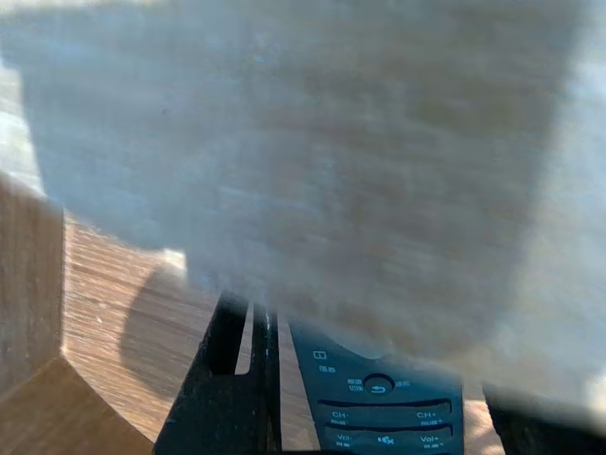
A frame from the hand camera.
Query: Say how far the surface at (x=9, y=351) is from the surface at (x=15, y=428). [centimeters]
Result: 3.1
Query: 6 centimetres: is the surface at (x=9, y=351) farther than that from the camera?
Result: yes
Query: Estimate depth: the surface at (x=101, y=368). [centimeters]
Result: 18.8
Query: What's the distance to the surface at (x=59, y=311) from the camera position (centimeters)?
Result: 18.0
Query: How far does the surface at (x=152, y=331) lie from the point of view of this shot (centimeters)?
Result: 17.6
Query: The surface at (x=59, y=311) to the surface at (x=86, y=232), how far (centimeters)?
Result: 4.1
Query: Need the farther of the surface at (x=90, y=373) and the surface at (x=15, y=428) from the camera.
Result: surface at (x=90, y=373)
